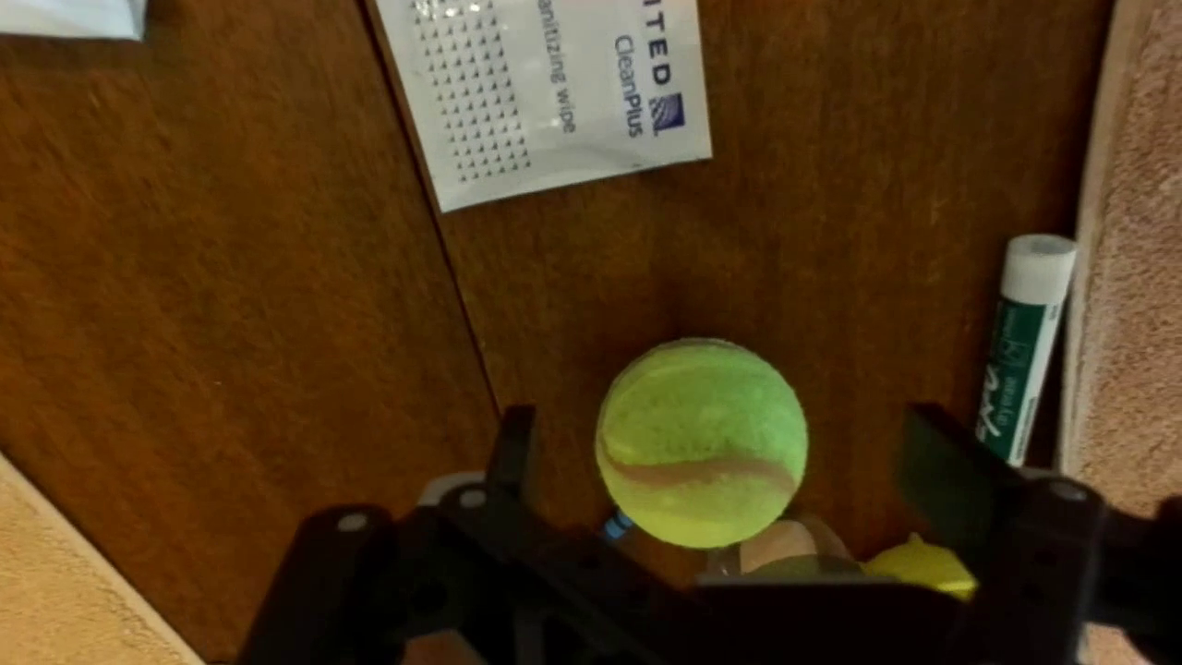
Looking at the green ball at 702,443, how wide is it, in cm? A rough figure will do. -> approx. 6 centimetres
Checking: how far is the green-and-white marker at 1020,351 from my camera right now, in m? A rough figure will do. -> approx. 0.22 metres
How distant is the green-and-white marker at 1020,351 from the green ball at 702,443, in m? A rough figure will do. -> approx. 0.12 metres
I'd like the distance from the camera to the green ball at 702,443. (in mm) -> approx. 184 millimetres
